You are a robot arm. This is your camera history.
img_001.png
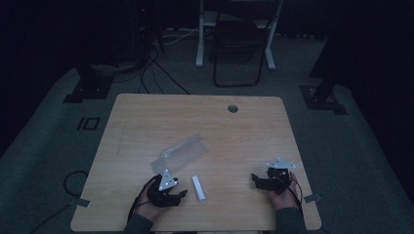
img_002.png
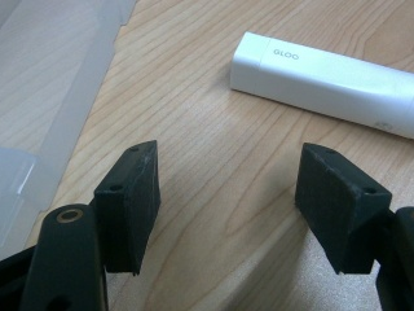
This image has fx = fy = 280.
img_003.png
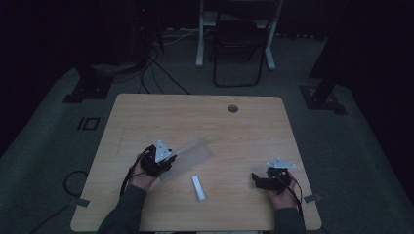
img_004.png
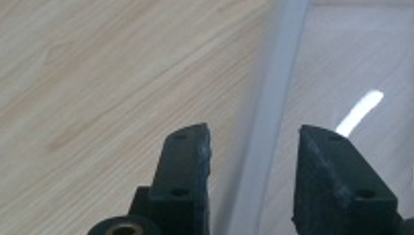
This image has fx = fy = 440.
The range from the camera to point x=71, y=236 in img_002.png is 6 centimetres.
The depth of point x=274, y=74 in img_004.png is 11 centimetres.
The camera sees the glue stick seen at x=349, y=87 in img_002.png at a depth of 11 centimetres.
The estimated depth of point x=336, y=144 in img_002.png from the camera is 12 centimetres.
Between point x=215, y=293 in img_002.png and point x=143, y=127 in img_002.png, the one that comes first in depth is point x=215, y=293 in img_002.png.
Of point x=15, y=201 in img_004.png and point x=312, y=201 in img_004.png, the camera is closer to point x=312, y=201 in img_004.png.
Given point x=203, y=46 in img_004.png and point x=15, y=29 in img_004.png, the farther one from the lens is point x=15, y=29 in img_004.png.
